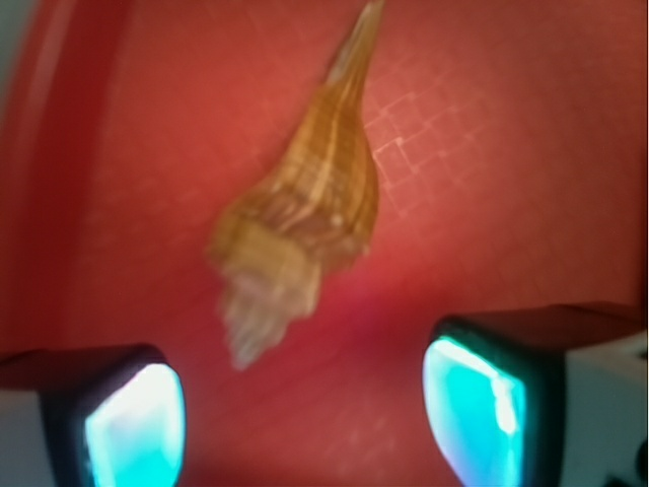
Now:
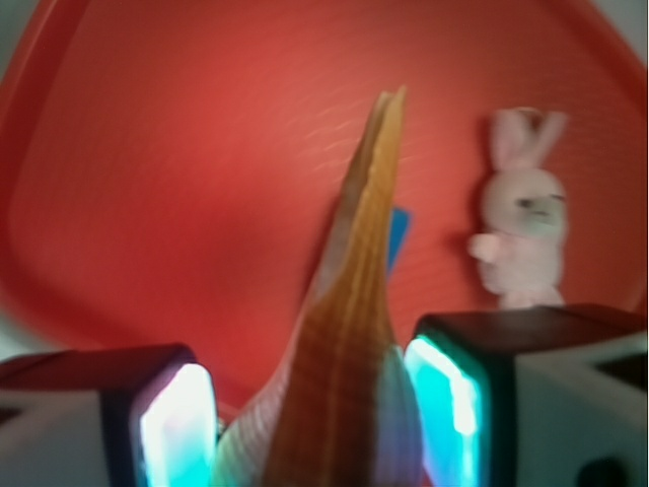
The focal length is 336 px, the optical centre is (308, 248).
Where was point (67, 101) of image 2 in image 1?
[150, 104]
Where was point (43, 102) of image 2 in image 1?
[100, 116]
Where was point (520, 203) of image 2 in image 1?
out of view
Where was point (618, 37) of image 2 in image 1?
out of view
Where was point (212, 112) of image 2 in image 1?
[435, 64]
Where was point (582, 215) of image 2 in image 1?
out of view
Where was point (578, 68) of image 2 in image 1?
out of view
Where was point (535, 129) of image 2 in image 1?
out of view
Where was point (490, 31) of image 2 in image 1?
out of view
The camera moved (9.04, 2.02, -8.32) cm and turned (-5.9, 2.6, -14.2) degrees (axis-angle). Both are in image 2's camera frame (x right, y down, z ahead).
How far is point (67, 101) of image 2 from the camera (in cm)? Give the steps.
In image 1: (150, 104)
Lens distortion: too large to triangulate
Depth by eye: about 16.1 cm
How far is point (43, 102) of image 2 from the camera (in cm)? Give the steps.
In image 1: (100, 116)
Lens distortion: too large to triangulate
Depth by eye: about 15.9 cm
